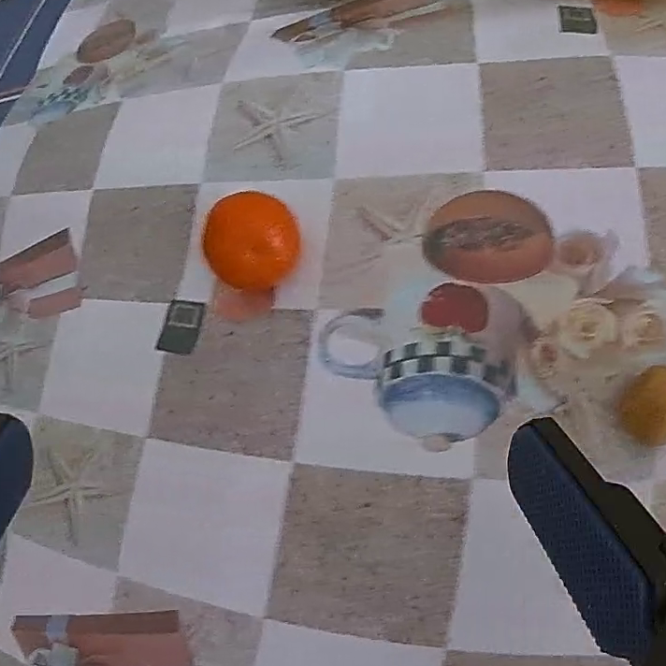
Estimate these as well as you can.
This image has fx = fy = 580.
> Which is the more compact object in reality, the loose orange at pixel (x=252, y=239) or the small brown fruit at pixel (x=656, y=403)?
the small brown fruit
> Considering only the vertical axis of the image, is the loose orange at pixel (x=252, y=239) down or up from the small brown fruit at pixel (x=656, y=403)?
up
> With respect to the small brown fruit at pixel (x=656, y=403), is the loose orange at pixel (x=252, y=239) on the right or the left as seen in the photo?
left
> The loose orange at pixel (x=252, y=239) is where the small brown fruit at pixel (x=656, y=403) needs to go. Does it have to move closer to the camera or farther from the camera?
farther
